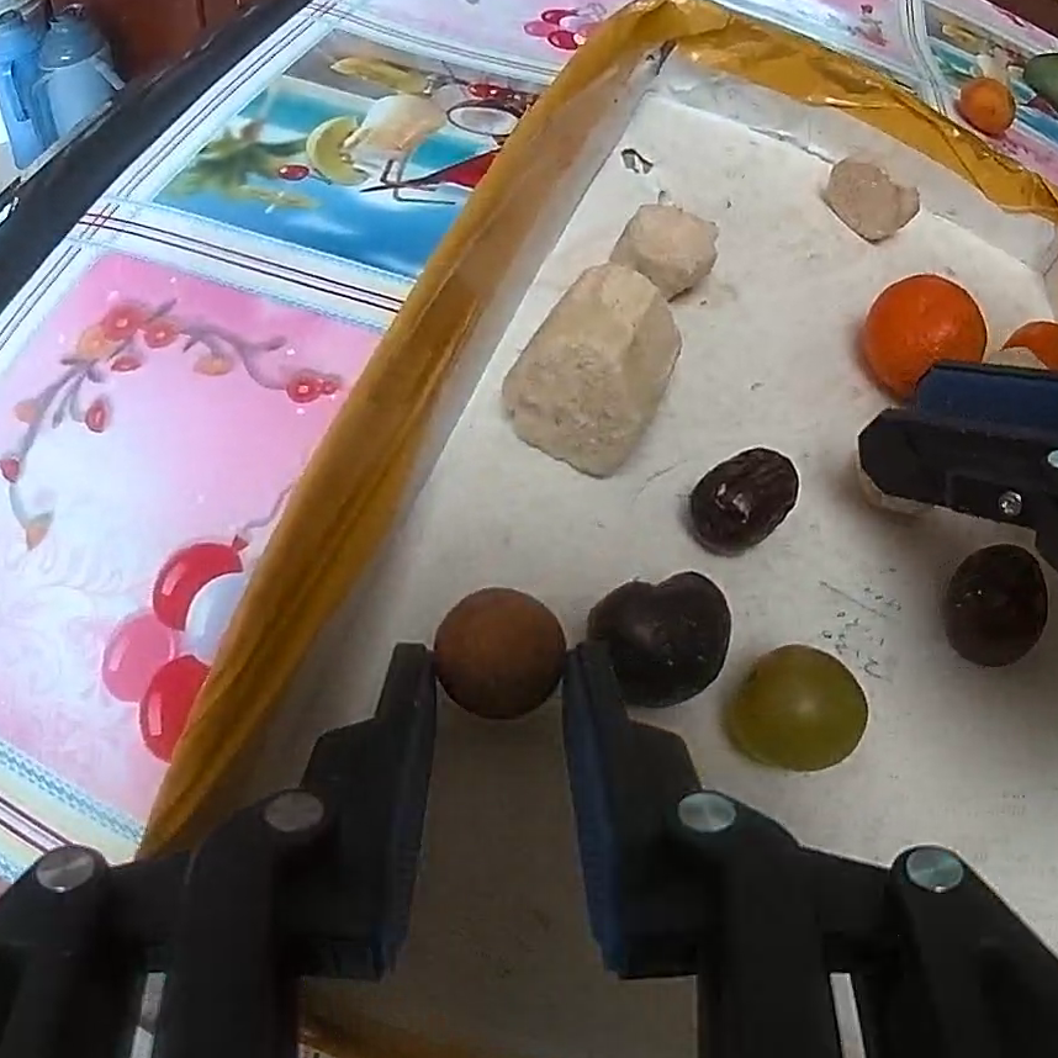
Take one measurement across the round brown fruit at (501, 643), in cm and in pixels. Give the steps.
Physical size ≈ 2.2 cm
Edge pixels: (477, 716), (519, 591)
Apparent size = sqrt((519 - 477)^2 + (716 - 591)^2) = 132 px
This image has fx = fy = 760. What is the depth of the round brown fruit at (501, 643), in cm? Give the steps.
Depth = focal length * physical size / apparent size = 760 * 2.2 / 132 = 12.7 cm
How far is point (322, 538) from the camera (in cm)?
11.3
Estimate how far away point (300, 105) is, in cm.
23.5
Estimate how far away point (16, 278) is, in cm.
18.3
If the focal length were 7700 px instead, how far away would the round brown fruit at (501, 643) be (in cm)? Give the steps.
Depth = focal length * physical size / apparent size = 7700 * 2.2 / 132 = 128.3 cm
